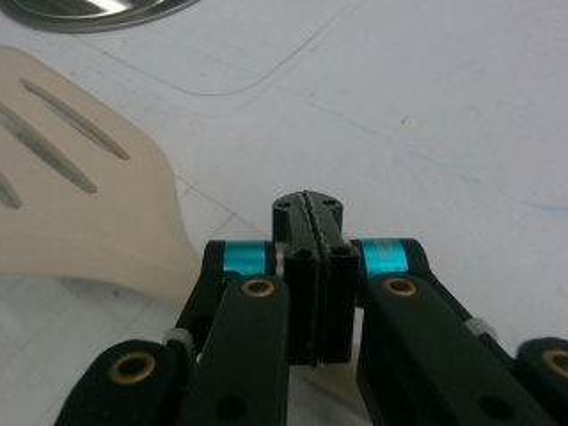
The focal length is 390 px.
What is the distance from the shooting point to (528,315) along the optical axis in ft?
0.365

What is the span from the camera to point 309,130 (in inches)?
5.90

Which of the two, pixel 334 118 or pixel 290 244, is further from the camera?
pixel 334 118

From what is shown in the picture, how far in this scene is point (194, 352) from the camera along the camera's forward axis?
67 mm

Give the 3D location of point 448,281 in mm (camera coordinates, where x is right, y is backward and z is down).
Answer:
(48, -117, 20)

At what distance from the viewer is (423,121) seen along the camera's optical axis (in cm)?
15.1

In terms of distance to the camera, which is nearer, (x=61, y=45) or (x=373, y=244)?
(x=373, y=244)

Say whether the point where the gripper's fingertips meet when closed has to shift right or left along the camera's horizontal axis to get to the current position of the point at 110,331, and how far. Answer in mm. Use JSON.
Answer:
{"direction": "left", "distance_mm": 53}

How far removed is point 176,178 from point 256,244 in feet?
0.221

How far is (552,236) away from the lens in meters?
0.124

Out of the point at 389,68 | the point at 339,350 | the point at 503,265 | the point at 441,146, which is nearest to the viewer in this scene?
the point at 339,350

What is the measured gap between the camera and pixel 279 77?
0.167 m

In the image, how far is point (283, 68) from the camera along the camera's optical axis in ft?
0.558

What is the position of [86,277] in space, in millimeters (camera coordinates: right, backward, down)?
(-61, -116, 20)

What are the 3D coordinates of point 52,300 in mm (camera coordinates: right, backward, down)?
(-71, -115, 27)

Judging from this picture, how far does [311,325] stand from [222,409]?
3.4 cm

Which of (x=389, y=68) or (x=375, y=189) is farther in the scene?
(x=389, y=68)

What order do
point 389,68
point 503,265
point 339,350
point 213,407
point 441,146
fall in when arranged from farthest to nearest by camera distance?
point 389,68, point 441,146, point 503,265, point 339,350, point 213,407

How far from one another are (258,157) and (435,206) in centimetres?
6.4

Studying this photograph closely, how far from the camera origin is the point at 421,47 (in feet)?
0.576

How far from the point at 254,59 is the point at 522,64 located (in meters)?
0.115

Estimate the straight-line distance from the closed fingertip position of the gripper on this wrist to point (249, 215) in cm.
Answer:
2.3

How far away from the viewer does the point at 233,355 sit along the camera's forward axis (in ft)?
0.172

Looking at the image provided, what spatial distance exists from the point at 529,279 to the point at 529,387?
0.073 meters

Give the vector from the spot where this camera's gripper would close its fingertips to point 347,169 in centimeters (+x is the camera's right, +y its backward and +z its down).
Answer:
(1.9, -2.7, -2.2)

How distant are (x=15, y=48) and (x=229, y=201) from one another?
0.129 metres

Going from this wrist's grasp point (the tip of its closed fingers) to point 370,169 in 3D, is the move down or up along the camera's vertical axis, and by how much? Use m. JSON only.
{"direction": "up", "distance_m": 0.022}
